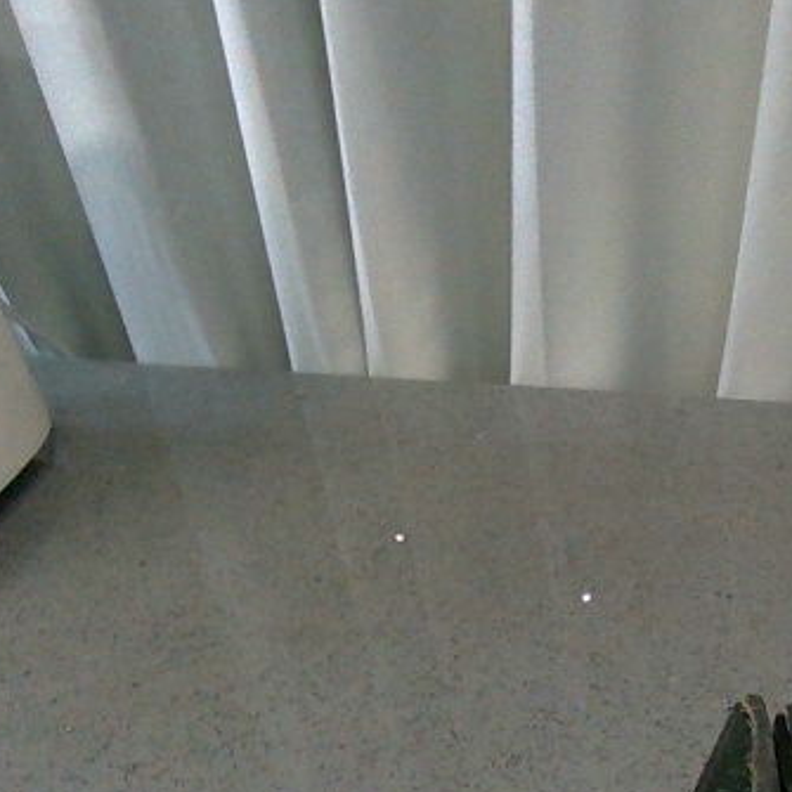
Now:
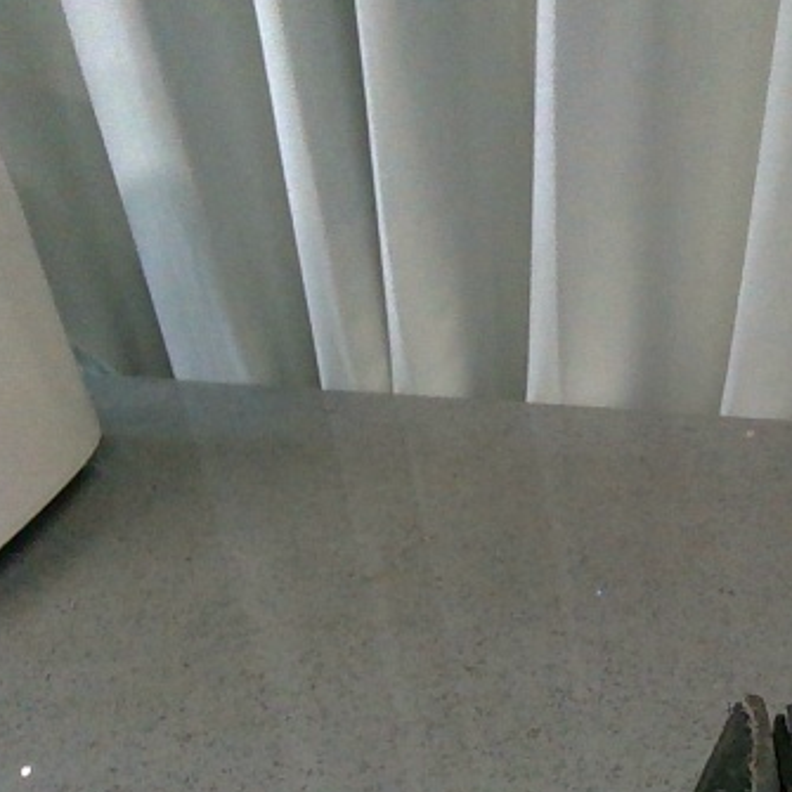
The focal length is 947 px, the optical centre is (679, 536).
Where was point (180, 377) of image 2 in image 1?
[142, 359]
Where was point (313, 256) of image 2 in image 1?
[277, 230]
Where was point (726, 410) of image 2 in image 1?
[723, 391]
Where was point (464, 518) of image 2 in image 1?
[441, 515]
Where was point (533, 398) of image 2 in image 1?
[516, 380]
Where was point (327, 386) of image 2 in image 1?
[298, 368]
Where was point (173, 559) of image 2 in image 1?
[127, 562]
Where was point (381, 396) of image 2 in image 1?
[355, 378]
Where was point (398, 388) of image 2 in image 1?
[373, 370]
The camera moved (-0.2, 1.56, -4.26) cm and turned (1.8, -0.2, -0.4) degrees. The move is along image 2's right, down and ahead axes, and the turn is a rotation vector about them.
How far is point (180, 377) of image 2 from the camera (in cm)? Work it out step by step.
Match in image 1: (142, 359)
Lens distortion: small
With the camera's turn undone = (142, 359) rotated by (-1.8, 0.2, 0.4) degrees = (150, 386)
Parallax in x = 150 - 180 = -30 px
Pixels from centre = 150 - 679 = -529 px
Depth = (focal length · move right - pixels from centre · move ahead) / parallax = (947 · (-0.2) - (-529) · (-4.26)) / (-30) = (-189.4 - 2253.54) / (-30) = -2442.94 / (-30) = 81.4 cm
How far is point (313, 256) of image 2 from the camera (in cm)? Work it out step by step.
Match in image 1: (277, 230)
Lens distortion: small
With the camera's turn undone = (277, 230) rotated by (-1.8, 0.2, 0.4) degrees = (287, 260)
Parallax in x = 287 - 313 = -26 px
Pixels from centre = 287 - 679 = -392 px
Depth = (focal length · move right - pixels from centre · move ahead) / parallax = (947 · (-0.2) - (-392) · (-4.26)) / (-26) = (-189.4 - 1669.92) / (-26) = -1859.32 / (-26) = 71.5 cm
